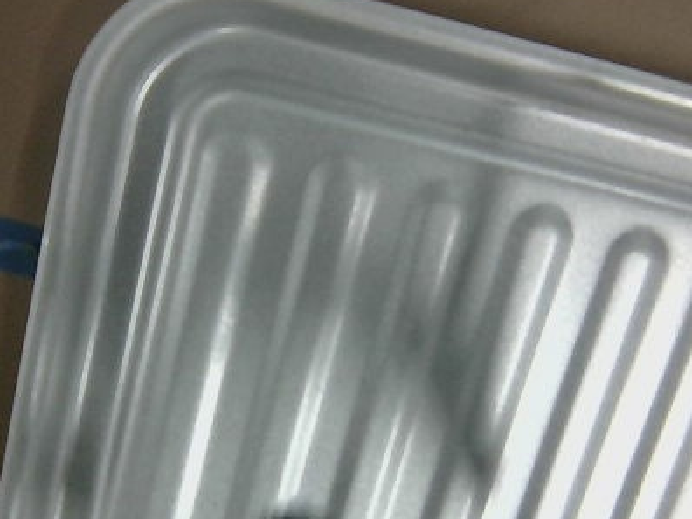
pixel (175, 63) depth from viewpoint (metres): 0.146
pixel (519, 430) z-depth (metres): 0.168
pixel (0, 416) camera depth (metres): 0.157
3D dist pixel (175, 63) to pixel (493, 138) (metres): 0.060
